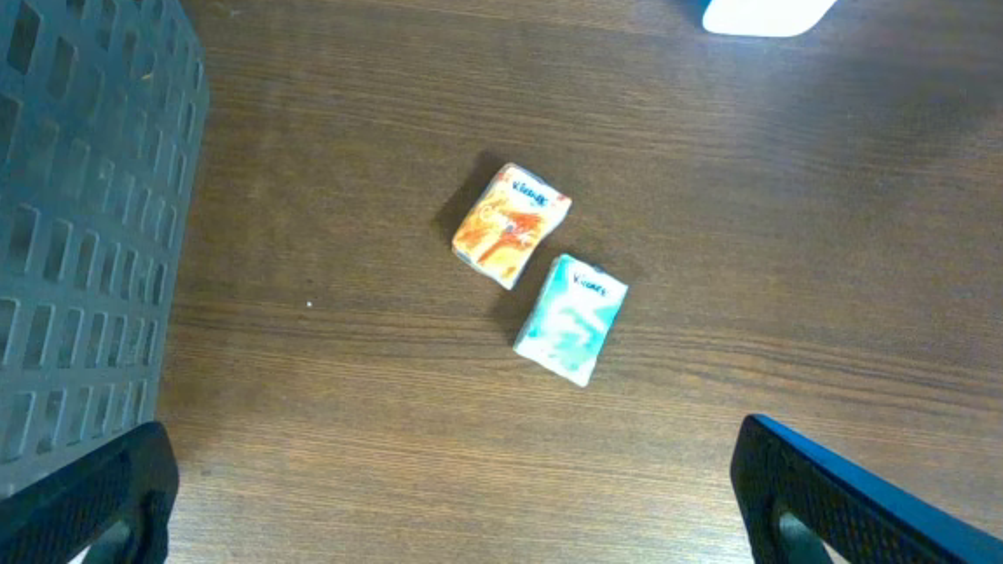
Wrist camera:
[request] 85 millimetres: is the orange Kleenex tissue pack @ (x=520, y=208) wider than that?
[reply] Nope
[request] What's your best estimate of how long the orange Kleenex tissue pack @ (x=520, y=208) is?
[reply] About 79 millimetres
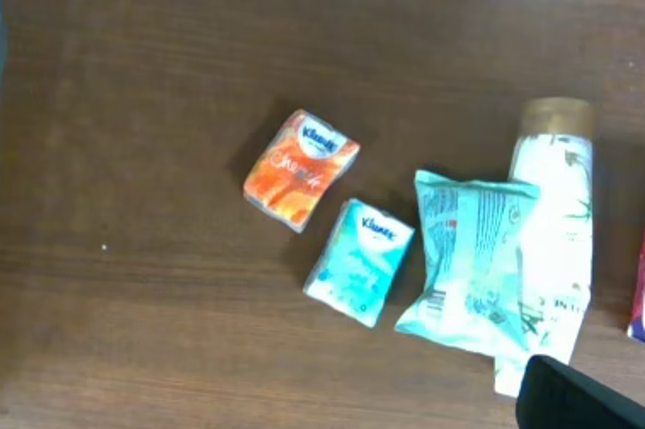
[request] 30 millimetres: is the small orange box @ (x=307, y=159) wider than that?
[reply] Yep
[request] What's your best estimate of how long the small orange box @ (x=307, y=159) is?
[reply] About 77 millimetres
